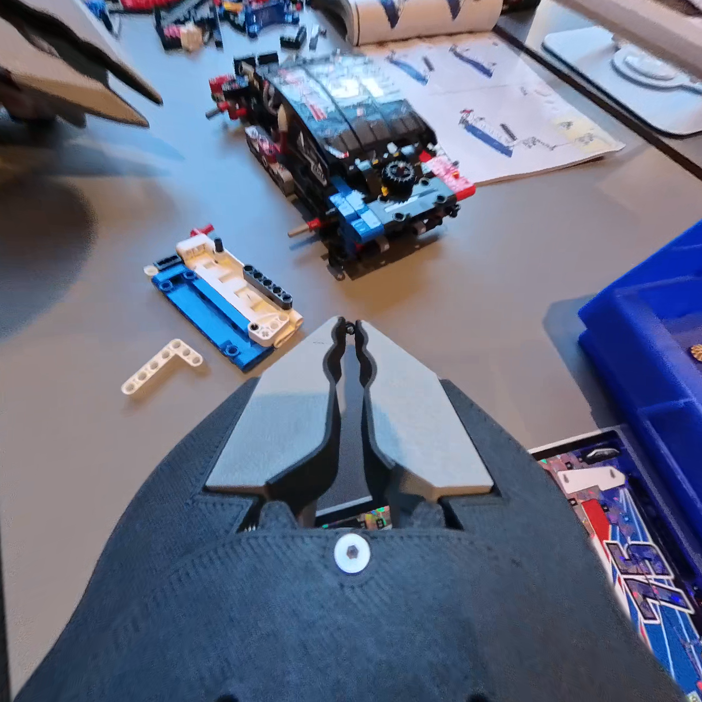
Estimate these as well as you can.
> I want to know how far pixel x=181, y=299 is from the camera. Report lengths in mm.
Estimated at 181 mm.
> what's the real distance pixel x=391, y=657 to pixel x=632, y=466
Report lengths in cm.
About 20.4 cm, straight-line.
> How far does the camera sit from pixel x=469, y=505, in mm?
61 mm, roughly.
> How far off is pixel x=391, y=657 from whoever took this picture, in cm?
Close to 3.9 cm.
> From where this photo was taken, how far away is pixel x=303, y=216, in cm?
The depth is 23.3 cm.
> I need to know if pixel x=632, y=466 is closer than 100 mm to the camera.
no
